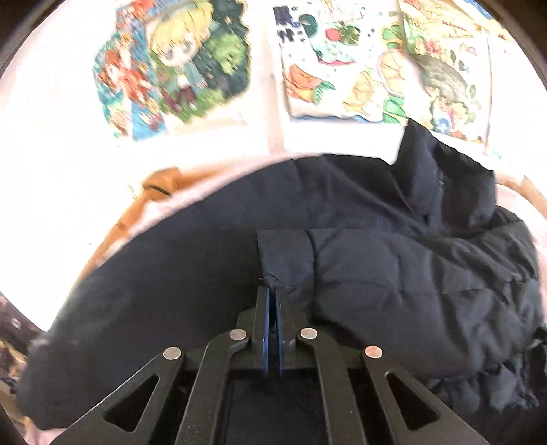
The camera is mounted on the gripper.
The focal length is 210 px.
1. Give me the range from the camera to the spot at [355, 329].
About 13.8 cm.
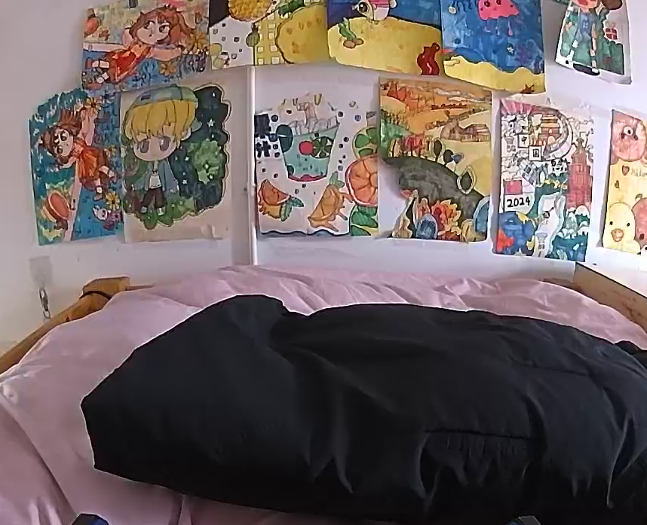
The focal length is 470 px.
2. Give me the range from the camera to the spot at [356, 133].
About 98.4 cm.
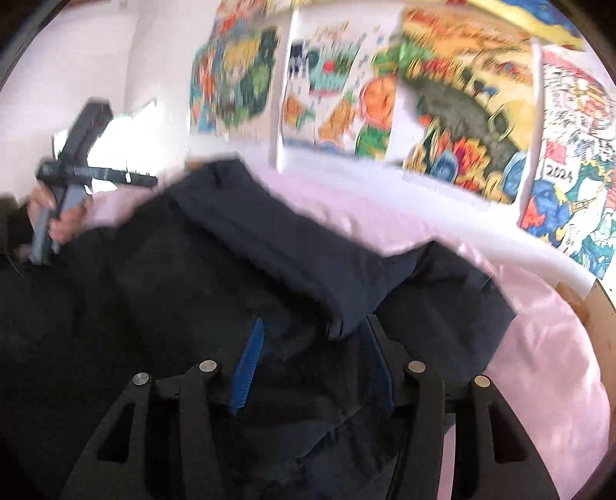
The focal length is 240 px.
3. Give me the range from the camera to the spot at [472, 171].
About 32.4 cm.
